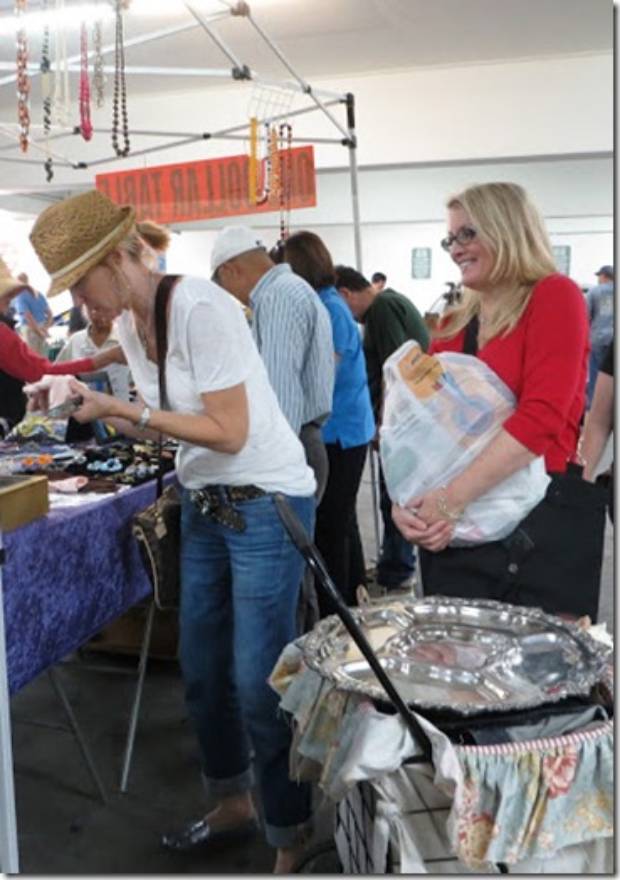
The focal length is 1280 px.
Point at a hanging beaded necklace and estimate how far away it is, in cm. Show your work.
Location: (84, 84)
Edge pixels: (83, 22), (86, 140)
Apparent span = sqrt((86 - 83)^2 + (140 - 22)^2) = 118 px
True span: about 35.0 cm
Depth = focal length * true span / apparent span = 1280 * 35.0 / 118 = 379.7 cm
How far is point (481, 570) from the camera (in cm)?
229.8
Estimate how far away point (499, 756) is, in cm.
173.9
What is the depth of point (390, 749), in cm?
174.2
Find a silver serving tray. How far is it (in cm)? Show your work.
Location: (459, 654)
Edge pixels: (304, 647), (607, 660)
Apparent span = sqrt((607 - 304)^2 + (660 - 647)^2) = 303 px
True span: about 46.7 cm
Depth = focal length * true span / apparent span = 1280 * 46.7 / 303 = 197.3 cm
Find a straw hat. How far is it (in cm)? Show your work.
Location: (79, 235)
Edge pixels: (44, 266), (128, 205)
Apparent span = sqrt((128 - 44)^2 + (266 - 205)^2) = 104 px
True span: about 19.3 cm
Depth = focal length * true span / apparent span = 1280 * 19.3 / 104 = 237.5 cm
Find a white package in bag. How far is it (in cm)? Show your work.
Location: (451, 437)
Edge pixels: (399, 348), (506, 534)
Apparent span = sqrt((506 - 399)^2 + (534 - 348)^2) = 215 px
True span: about 38.3 cm
Depth = focal length * true span / apparent span = 1280 * 38.3 / 215 = 228.0 cm
